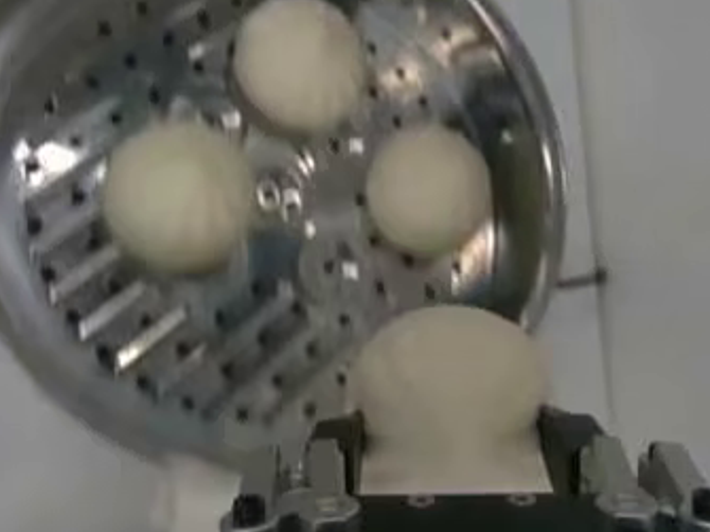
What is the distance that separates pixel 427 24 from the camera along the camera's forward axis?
0.41 m

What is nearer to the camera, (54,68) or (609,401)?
(54,68)

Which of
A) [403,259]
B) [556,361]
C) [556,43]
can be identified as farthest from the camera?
[556,43]

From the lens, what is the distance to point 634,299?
0.59 metres

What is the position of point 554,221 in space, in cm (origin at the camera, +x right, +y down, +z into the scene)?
(11.0, -2.4, 37.7)

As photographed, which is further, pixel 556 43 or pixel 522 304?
pixel 556 43

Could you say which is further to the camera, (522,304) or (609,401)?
(609,401)

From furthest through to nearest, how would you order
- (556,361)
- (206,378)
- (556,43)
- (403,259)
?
(556,43) > (556,361) > (403,259) > (206,378)

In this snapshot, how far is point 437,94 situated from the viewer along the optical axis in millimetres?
424

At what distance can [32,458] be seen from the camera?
1.525 ft

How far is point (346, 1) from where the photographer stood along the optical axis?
42.1 centimetres

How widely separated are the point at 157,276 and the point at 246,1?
177 mm

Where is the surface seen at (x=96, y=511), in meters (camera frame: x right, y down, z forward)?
(-0.166, 0.159, 0.467)

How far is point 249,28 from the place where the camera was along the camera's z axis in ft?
1.28

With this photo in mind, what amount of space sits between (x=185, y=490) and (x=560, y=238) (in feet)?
0.74

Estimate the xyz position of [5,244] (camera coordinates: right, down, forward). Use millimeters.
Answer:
(-162, -10, 341)

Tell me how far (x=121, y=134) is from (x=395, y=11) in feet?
0.56

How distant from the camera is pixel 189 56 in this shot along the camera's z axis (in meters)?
0.41

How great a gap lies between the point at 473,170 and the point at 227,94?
14.6 cm

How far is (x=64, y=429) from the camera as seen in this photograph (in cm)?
47.4

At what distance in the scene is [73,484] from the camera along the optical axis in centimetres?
46.7

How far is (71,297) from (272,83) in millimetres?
151

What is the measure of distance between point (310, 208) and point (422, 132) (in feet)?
0.26
